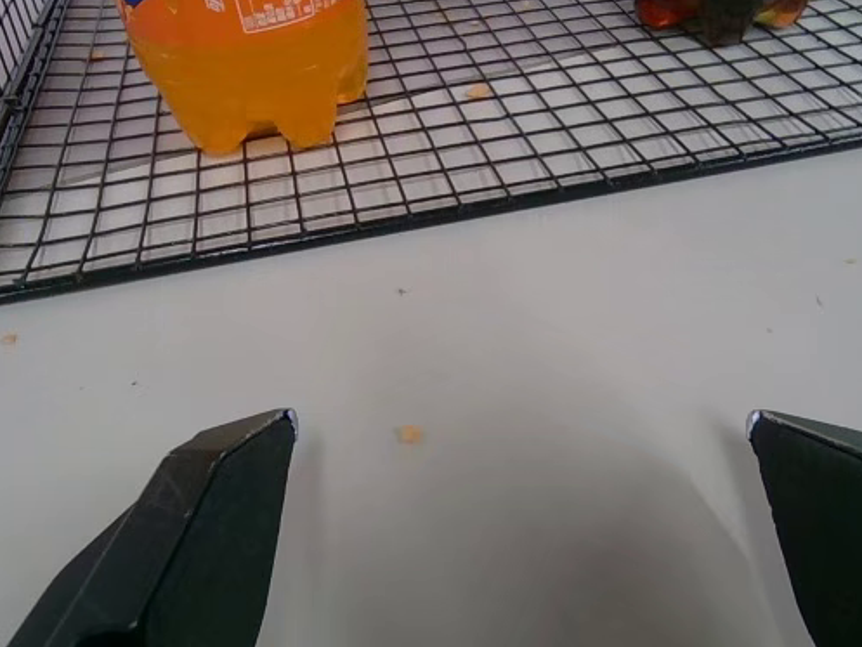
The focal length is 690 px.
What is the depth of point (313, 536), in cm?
11.1
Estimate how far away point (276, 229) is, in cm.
16.7
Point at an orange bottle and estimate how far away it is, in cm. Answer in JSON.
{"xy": [252, 58], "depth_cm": 16.4}
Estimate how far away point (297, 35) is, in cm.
16.4
